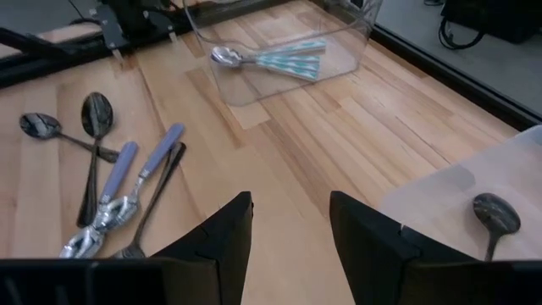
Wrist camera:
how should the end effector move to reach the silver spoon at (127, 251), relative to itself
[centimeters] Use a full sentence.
Getting the fingertips onto the silver spoon at (127, 251) requires moving 15.2 cm left, 13.1 cm down and 12.4 cm forward.
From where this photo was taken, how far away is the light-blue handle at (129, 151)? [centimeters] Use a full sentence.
The distance from the camera to the light-blue handle at (129, 151) comes out to 35.1 cm.
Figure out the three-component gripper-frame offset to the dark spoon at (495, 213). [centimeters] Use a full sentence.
In gripper coordinates, the offset from the fingertips to the dark spoon at (495, 213) is 20.9 cm right, 9.0 cm down and 13.0 cm forward.
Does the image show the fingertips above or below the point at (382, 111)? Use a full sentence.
The fingertips appear below the point at (382, 111) in the image.
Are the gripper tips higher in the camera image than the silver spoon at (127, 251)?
Yes.
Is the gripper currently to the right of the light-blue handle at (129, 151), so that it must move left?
yes
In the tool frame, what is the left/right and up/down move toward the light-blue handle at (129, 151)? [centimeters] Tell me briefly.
Go 19.1 cm left and 6.4 cm down.
